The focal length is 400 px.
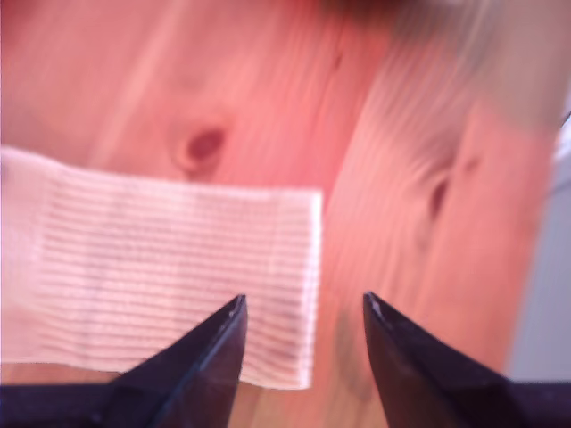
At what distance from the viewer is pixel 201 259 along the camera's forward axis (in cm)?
15.0

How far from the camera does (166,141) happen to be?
160 mm

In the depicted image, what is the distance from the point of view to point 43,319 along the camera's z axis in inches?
5.57

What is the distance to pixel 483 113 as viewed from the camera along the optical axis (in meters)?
0.175

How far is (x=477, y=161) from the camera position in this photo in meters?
0.170

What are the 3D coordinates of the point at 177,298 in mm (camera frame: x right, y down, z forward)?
(-41, 29, 146)

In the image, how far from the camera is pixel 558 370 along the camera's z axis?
15.8cm

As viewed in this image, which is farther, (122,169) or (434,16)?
(434,16)

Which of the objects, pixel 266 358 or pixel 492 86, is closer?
pixel 266 358

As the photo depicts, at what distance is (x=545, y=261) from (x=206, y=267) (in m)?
0.136

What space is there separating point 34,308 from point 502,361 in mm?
173

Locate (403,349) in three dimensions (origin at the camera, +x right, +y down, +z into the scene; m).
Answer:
(0.026, 0.031, 0.095)

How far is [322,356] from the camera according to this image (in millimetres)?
151

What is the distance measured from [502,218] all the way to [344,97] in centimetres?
8.2

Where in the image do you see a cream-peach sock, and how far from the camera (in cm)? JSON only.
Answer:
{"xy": [161, 267], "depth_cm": 14.4}

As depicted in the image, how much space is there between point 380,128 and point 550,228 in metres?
0.082

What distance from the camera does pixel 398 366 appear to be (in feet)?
0.324

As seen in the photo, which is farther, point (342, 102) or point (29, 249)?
point (342, 102)
